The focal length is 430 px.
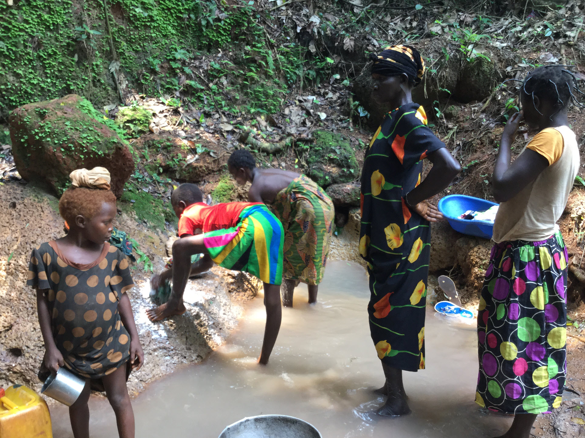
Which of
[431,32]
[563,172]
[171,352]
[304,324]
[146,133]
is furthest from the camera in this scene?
[431,32]

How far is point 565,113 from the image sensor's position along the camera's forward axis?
80.7 inches

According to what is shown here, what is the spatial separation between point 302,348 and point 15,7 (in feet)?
16.4

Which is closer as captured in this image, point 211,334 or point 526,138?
point 211,334

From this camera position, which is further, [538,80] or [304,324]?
[304,324]

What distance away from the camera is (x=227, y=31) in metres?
6.91

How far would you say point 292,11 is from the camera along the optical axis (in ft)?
25.7

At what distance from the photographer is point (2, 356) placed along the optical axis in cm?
263

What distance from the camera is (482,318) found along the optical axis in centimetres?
234

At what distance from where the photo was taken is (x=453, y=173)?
2218 millimetres

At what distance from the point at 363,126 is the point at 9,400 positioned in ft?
21.2

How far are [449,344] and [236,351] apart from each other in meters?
1.83

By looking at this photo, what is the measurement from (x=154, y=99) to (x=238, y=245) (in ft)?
12.8

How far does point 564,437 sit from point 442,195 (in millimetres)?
3828

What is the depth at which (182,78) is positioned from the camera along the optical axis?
6292 mm

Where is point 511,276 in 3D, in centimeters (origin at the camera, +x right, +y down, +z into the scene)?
(111, 29, 216)

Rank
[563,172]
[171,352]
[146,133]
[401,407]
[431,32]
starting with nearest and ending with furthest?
[563,172] < [401,407] < [171,352] < [146,133] < [431,32]

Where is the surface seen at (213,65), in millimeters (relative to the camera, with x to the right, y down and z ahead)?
(-1229, -2385, 6653)

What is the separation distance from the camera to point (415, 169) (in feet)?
8.01

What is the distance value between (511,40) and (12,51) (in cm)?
732

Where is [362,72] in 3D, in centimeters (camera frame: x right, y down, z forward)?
(122, -255, 745)

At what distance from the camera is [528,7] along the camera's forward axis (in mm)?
7879

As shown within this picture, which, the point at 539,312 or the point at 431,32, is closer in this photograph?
the point at 539,312
